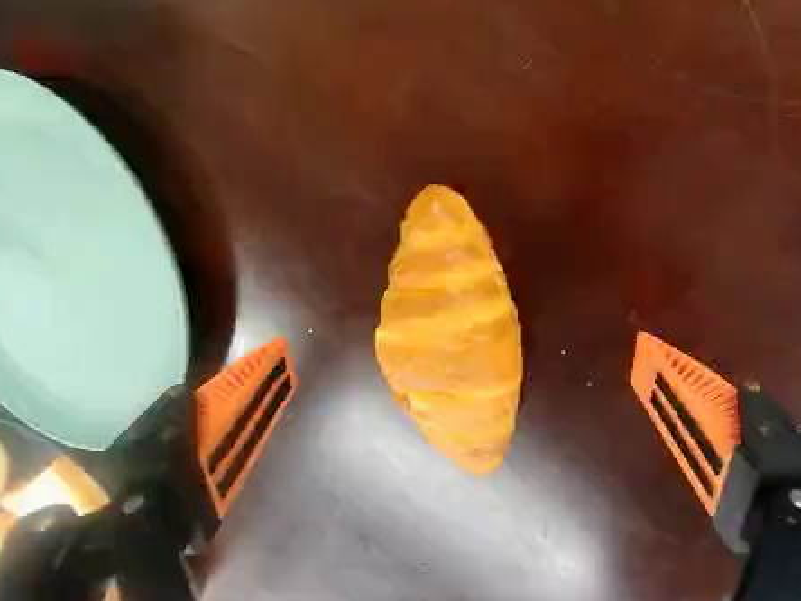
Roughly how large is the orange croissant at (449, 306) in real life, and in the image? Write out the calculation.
Real size ≈ 12.3 cm
Edge pixels: (449, 190), (449, 457)
Size in pixels = 457 - 190 = 267 px
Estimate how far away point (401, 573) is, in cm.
27.6
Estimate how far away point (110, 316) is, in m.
0.271
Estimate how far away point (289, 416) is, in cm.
26.4
